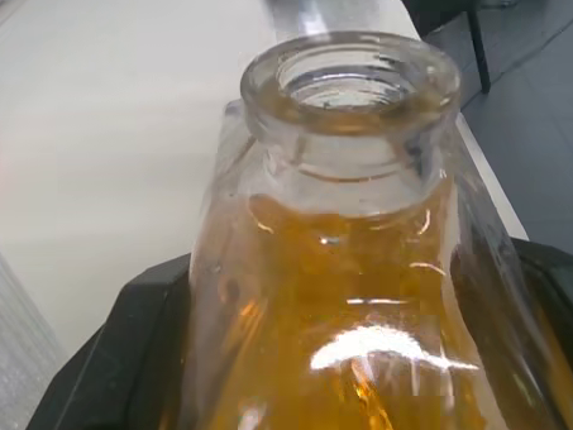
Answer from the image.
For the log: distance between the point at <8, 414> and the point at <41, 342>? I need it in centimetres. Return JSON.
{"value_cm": 1.9}
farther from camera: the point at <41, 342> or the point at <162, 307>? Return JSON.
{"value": "point at <41, 342>"}
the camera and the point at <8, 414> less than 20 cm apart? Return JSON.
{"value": true}
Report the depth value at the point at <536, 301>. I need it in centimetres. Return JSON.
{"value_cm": 7.3}
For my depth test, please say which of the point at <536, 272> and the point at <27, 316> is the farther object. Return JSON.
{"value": "point at <27, 316>"}
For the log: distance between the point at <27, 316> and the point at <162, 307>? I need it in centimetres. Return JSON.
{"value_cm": 7.1}
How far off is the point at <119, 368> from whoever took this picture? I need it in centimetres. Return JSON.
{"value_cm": 6.3}
